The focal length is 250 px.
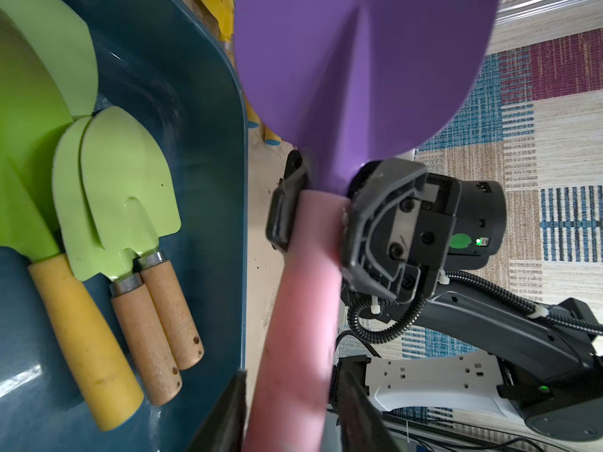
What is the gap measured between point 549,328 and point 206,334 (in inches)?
13.21

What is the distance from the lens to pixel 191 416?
22.1 cm

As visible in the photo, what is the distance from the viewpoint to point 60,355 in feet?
0.500

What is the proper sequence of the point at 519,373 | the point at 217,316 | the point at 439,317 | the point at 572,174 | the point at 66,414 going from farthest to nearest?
the point at 572,174 → the point at 519,373 → the point at 439,317 → the point at 217,316 → the point at 66,414

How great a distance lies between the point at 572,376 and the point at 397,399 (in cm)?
21.3

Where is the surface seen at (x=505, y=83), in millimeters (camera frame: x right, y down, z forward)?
(486, -318, 600)

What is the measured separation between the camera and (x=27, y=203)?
129mm

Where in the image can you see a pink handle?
[300, 293]

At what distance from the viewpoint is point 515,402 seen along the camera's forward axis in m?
0.305

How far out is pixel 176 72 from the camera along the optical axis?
0.198m

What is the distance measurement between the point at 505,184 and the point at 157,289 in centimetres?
74.1

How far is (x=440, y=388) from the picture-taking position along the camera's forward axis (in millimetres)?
359

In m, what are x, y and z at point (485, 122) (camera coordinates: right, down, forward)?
(0.451, -0.239, 0.620)

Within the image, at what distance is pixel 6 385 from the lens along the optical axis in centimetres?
13.2

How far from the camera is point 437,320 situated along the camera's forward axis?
0.861ft

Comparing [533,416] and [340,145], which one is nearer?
[340,145]

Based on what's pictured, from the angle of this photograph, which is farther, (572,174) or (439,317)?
(572,174)

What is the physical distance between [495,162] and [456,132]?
0.114m
